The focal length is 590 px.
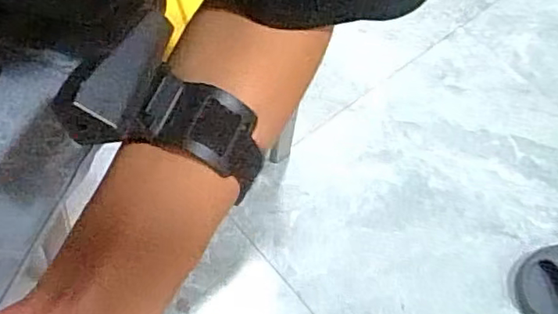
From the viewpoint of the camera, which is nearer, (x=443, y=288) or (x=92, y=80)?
(x=92, y=80)

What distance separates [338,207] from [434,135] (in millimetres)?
228

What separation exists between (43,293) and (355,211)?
0.715 m

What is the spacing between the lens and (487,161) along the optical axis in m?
0.990

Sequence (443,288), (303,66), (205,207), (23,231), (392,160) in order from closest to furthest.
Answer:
(205,207), (303,66), (23,231), (443,288), (392,160)

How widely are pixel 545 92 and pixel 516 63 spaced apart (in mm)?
69

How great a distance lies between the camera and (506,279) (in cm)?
90.0

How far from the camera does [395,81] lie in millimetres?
1058

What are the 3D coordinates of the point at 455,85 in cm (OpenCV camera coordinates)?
(30.8, -12.5, 107.9)

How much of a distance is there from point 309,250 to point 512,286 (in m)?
0.301

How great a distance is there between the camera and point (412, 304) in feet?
2.819

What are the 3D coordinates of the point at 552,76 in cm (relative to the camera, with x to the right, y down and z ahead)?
(49.1, -14.5, 111.8)

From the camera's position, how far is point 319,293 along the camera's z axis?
2.792 ft

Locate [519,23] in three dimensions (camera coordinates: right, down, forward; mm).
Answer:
(439, -246, 1137)

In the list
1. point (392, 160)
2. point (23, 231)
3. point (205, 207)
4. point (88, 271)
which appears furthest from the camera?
point (392, 160)

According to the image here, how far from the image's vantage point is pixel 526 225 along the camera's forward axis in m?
0.953

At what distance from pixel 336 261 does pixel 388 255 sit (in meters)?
0.080

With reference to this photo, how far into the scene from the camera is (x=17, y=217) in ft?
1.200

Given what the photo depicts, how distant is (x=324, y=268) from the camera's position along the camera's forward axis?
868mm

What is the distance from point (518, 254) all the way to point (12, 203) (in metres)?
0.777

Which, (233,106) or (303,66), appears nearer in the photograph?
(233,106)

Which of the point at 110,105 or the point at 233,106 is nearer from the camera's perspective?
the point at 110,105

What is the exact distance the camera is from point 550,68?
1.123 m
